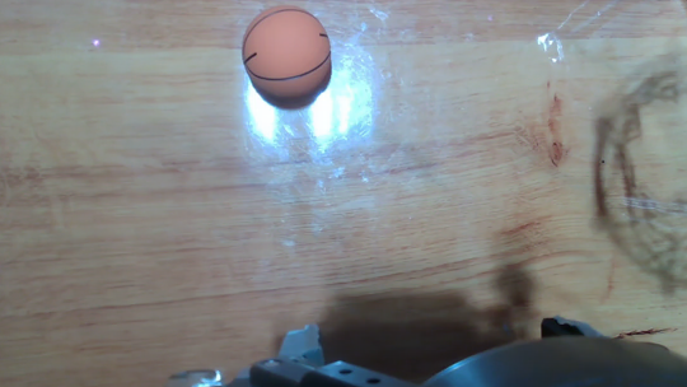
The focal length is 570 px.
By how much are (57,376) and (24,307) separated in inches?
2.23

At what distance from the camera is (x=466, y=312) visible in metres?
0.430

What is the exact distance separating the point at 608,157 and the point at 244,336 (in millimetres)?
299

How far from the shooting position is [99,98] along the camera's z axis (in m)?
0.420

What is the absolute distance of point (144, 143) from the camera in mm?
422

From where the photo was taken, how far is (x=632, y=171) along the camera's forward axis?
0.431m

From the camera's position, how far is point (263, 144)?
0.424 metres

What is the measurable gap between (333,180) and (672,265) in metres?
0.258

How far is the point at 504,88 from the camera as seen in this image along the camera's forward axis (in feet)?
1.403

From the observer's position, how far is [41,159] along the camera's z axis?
1.378 ft

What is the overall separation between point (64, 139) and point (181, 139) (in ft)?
0.281

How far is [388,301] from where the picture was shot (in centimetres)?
42.8

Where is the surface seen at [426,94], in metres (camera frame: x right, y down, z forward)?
(0.061, -0.072, 0.426)

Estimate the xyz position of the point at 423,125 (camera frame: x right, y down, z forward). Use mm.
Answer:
(59, -50, 427)

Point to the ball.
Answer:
(288, 56)
